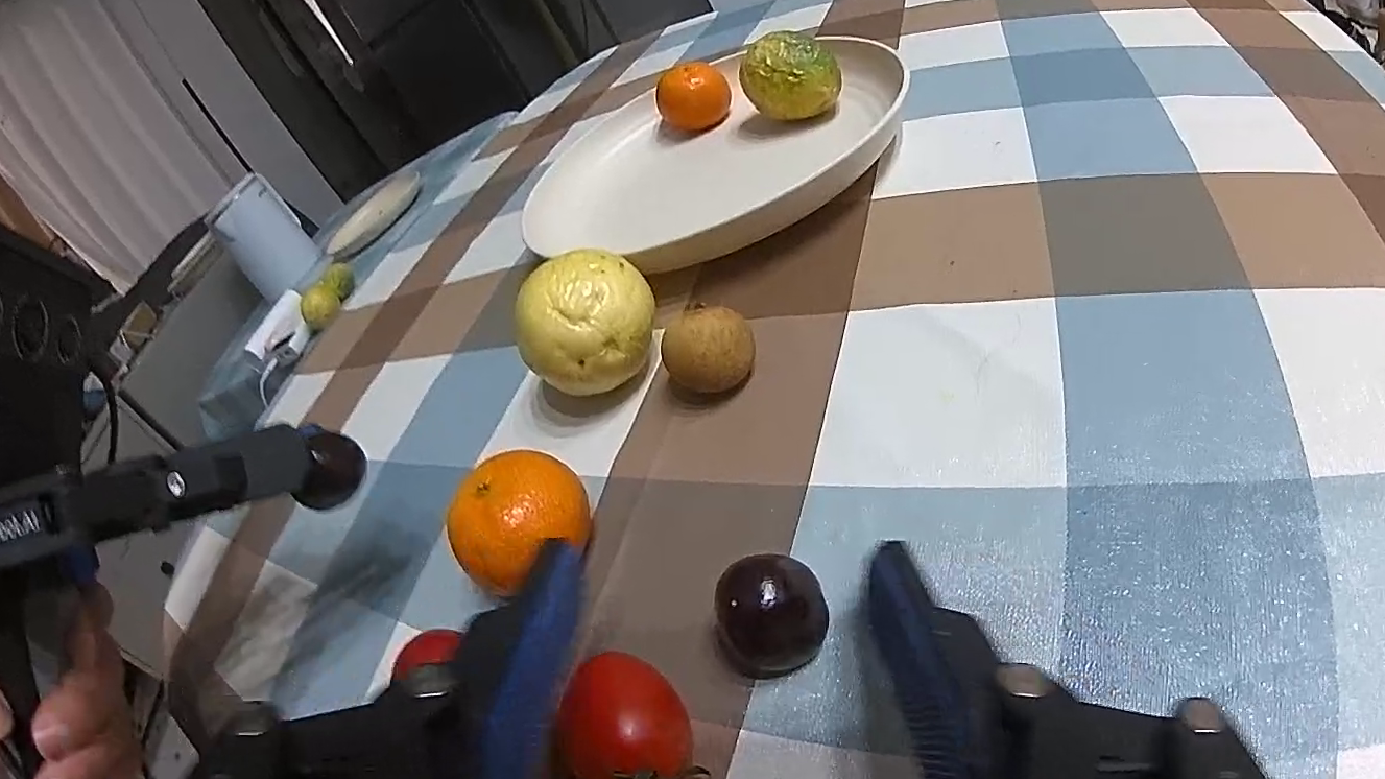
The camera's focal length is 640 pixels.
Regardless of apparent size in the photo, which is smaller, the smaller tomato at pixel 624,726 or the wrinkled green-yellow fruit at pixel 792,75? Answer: smaller tomato
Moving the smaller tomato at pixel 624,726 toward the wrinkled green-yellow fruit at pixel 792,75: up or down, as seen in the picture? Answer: up
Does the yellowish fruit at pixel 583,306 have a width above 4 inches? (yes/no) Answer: no
